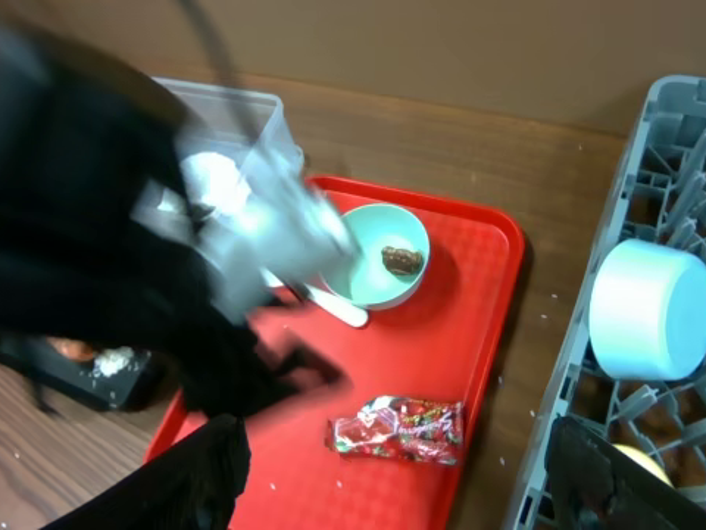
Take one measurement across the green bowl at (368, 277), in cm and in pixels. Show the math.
Physical span ≈ 11.6 cm
Opposite edges: (364, 306), (397, 206)
Span in the image = √((397 - 364)² + (306 - 206)²) = 105 px
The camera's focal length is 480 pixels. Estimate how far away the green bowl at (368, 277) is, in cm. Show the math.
Distance = focal length × physical span / span in the image = 480 × 11.6 / 105 = 53.0 cm
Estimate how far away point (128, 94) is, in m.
0.175
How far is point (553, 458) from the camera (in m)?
0.092
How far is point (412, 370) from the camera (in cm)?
48.1
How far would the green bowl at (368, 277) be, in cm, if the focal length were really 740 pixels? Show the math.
Distance = focal length × physical span / span in the image = 740 × 11.6 / 105 = 81.8 cm
